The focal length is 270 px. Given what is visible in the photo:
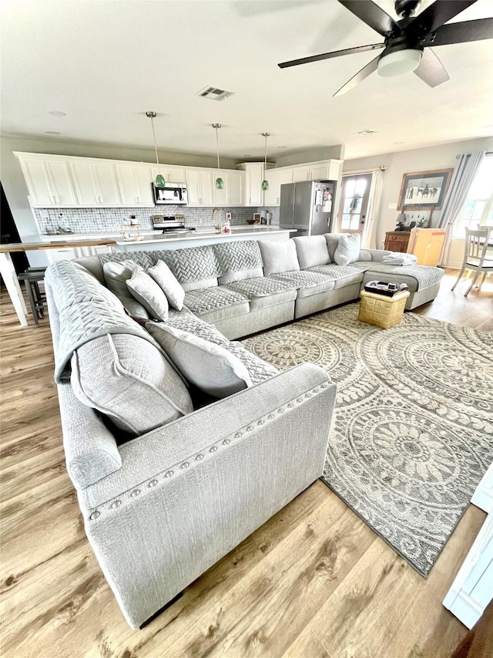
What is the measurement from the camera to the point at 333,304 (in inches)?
143

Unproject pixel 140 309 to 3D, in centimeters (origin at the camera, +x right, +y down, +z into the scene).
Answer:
(-81, -15, 209)

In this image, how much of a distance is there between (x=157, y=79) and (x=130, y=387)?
296 cm

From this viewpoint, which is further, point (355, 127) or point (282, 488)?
point (355, 127)

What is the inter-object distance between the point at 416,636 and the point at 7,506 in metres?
1.76

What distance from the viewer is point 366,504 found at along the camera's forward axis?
128 cm

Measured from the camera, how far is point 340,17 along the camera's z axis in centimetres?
169

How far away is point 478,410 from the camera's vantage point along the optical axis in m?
1.84

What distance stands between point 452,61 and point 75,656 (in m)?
4.12

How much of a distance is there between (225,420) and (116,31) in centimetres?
250

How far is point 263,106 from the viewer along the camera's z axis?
10.3 feet

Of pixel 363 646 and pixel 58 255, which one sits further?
pixel 58 255

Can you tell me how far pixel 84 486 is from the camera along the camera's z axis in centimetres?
65

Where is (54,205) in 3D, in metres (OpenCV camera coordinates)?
(-3.41, -2.19, 4.82)

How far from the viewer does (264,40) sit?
1.90 m

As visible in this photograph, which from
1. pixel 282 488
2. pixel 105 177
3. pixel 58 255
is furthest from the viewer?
pixel 105 177

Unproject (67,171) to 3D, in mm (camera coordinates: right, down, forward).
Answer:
(-3160, -2773, 4785)

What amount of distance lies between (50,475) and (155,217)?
5.66 m

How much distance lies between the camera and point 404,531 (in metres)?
1.17

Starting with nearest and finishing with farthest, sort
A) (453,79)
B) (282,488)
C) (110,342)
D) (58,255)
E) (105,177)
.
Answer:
(110,342), (282,488), (453,79), (58,255), (105,177)

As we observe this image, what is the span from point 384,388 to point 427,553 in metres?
1.12

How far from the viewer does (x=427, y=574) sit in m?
1.04

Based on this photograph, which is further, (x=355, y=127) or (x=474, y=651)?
(x=355, y=127)
